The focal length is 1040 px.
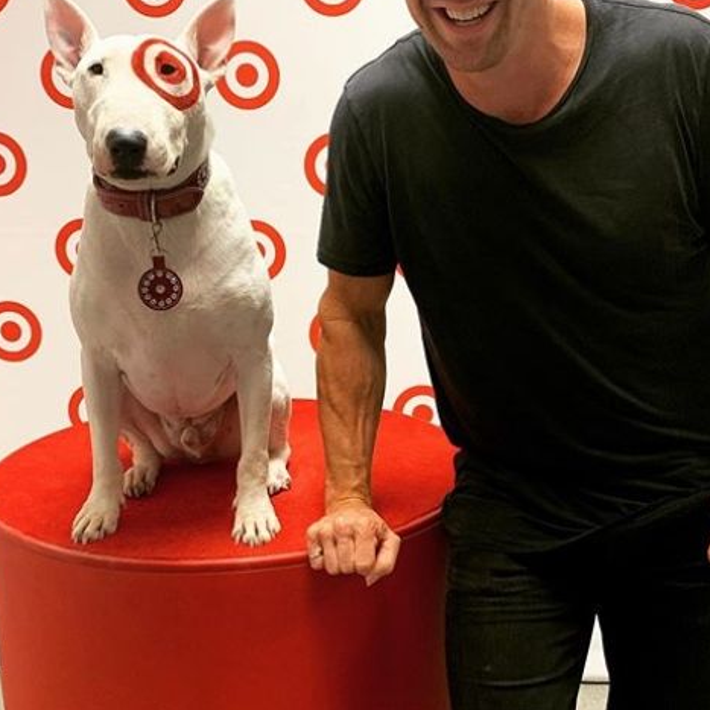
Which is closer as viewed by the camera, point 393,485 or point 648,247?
point 648,247

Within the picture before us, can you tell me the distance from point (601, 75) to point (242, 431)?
0.57 m

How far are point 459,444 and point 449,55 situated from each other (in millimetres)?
471

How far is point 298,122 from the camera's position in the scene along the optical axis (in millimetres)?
1812

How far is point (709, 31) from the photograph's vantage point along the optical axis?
1031 mm

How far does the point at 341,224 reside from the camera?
1.17 metres

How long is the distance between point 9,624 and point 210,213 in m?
0.55

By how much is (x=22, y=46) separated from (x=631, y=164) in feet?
3.95

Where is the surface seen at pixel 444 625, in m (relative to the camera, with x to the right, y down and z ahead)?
(0.11, 0.32, 1.26)

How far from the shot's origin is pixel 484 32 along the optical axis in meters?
1.00

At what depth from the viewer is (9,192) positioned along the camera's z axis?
188cm

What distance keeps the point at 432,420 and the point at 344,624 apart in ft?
2.69

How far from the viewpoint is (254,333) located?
3.94ft

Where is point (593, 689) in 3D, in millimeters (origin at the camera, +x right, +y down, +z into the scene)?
(468, 654, 2061)

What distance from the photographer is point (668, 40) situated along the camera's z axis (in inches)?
40.5

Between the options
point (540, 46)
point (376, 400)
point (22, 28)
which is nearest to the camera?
point (540, 46)

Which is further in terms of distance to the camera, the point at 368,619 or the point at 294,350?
the point at 294,350

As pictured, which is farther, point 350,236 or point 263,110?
point 263,110

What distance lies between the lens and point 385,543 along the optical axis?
1.16 m

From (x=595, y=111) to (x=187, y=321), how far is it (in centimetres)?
49

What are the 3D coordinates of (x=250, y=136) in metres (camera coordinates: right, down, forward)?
(-0.18, -0.39, 1.82)

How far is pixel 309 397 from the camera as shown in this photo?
192 cm

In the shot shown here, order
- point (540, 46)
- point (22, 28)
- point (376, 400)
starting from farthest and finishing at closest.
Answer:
1. point (22, 28)
2. point (376, 400)
3. point (540, 46)
